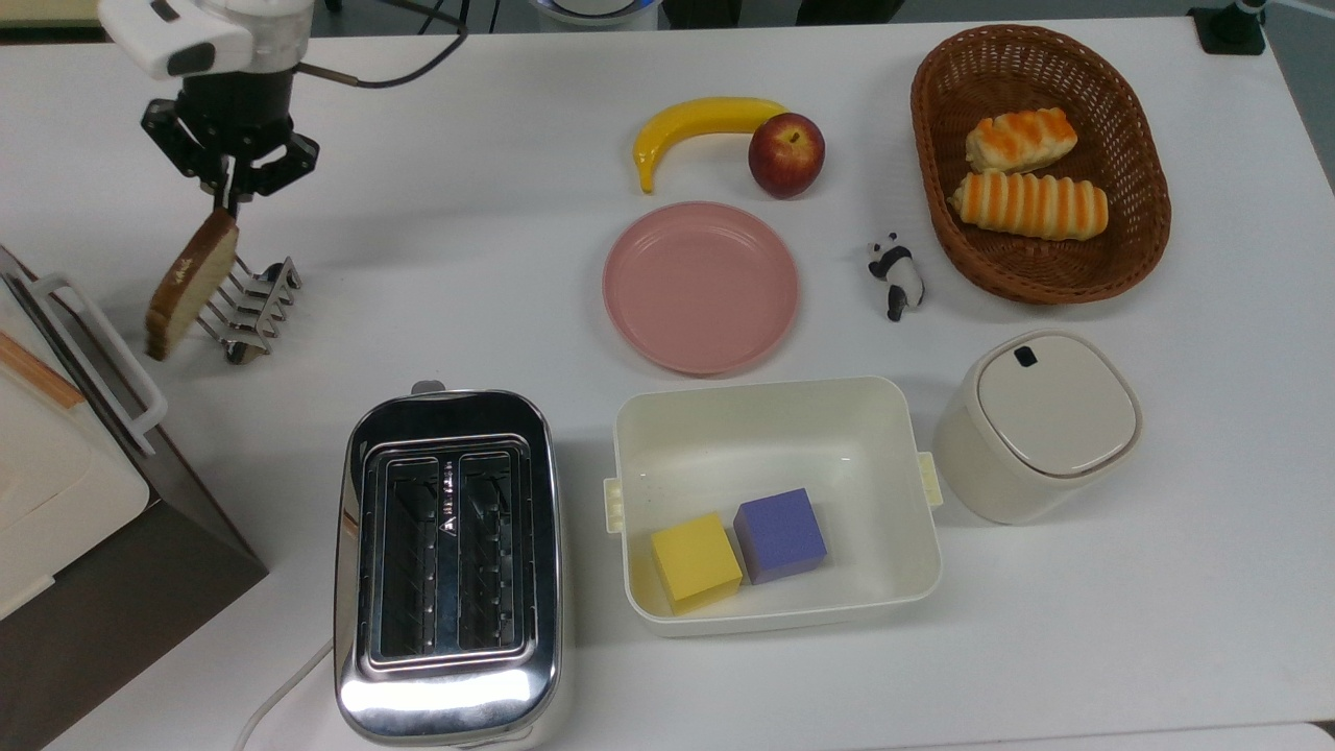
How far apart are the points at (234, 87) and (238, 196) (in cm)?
13.8
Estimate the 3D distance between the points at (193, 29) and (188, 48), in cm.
1.3
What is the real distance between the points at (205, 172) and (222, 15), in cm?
17.6
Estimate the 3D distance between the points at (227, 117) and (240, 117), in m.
0.008
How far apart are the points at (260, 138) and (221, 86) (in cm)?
6.9
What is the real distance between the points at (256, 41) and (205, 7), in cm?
3.4
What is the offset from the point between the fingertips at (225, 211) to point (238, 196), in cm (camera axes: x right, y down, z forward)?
2.0, -0.8, -2.1
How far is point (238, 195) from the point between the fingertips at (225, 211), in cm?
3.1
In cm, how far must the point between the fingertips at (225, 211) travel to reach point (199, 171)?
5.0
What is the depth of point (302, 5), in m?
0.633
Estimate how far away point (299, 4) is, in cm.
62.5
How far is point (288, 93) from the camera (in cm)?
69.8
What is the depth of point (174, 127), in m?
0.717
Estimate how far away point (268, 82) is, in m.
0.666
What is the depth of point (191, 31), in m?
0.598
